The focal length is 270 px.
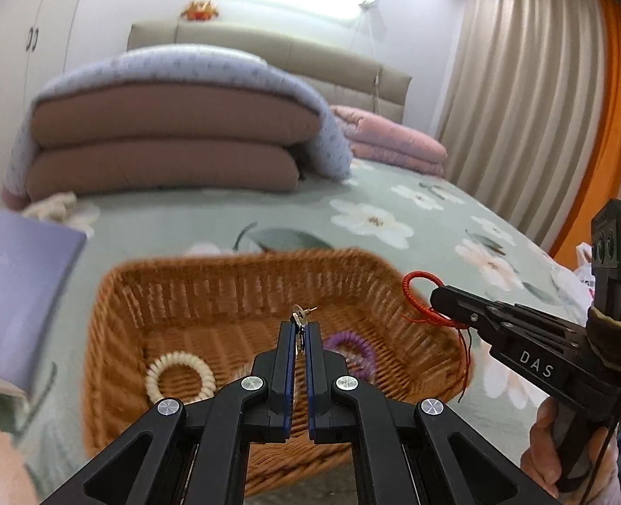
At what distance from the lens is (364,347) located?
0.775ft

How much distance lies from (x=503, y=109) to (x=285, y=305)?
2.057m

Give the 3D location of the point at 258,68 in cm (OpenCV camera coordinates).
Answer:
(-10.1, -37.0, 44.6)

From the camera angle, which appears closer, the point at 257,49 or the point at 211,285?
the point at 211,285

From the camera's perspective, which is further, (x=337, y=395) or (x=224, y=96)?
(x=224, y=96)

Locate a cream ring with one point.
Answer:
(180, 378)

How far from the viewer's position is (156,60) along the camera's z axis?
345 millimetres

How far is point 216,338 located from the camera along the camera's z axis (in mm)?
223

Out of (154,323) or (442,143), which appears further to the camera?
(442,143)

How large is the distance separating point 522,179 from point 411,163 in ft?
2.852

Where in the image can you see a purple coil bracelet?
[354,349]

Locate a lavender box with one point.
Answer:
(4,301)

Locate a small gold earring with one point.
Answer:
(301, 311)

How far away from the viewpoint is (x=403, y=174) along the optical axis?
1160 millimetres

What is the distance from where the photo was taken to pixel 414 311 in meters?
0.252

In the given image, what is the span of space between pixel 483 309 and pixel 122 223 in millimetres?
464

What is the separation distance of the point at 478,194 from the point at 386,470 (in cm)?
207.1

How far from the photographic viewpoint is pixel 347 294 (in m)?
0.307

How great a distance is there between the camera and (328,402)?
0.070 meters

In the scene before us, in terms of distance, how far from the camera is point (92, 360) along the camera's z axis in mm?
115

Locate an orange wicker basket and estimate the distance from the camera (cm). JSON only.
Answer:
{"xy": [122, 292], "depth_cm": 18.4}

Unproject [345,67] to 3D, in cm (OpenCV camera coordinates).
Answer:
(23.1, -118.7, 143.6)

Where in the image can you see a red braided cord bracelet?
[411, 292]
